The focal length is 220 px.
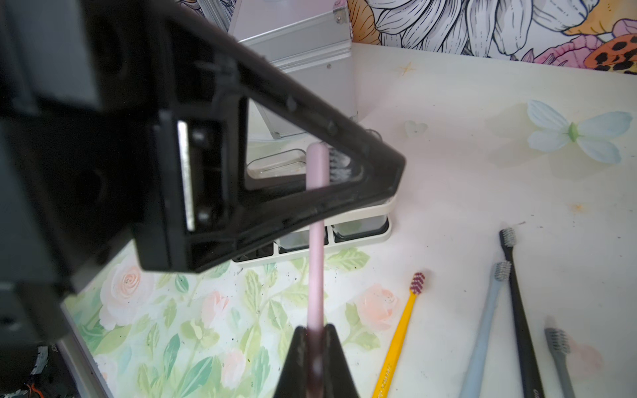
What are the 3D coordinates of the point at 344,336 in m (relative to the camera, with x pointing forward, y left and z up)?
(0.260, -0.037, -0.140)

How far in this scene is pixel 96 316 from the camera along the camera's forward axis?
14.18 inches

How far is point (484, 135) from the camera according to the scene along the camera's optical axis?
0.32 m

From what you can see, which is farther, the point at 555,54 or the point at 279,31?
the point at 555,54

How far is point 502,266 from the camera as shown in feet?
0.78

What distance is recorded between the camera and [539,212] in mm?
263

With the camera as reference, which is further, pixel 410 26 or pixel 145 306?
pixel 410 26

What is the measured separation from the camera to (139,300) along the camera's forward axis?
35.1cm

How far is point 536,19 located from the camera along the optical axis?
32.7 cm

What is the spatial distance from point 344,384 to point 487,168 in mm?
340

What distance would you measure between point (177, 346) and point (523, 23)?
66.7cm

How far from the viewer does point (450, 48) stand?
1.352 feet

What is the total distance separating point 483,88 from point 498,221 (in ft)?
0.70

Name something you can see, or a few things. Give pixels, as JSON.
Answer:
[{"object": "toothbrush holder", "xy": [382, 210]}]

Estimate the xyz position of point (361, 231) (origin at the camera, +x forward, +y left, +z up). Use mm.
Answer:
(286, -63, -28)

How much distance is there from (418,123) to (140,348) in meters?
0.52

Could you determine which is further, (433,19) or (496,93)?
(433,19)

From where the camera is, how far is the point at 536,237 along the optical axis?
25.3cm
